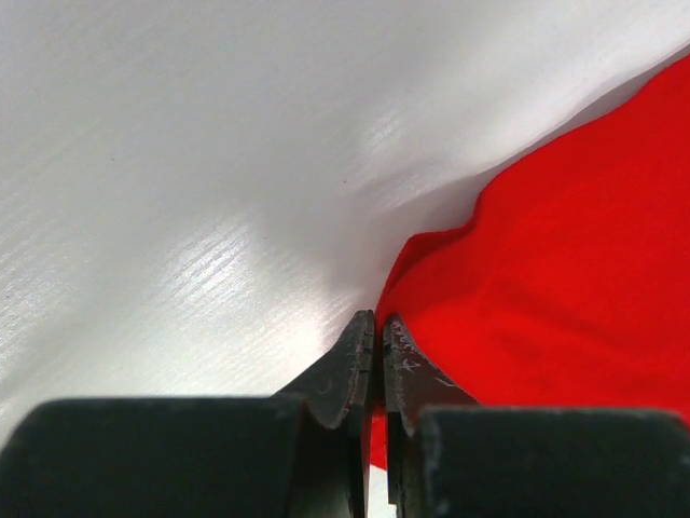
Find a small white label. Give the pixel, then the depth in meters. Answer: I can't answer that: there isn't a small white label in the photo.
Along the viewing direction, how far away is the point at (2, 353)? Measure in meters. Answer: Roughly 0.158 m.
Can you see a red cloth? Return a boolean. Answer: true
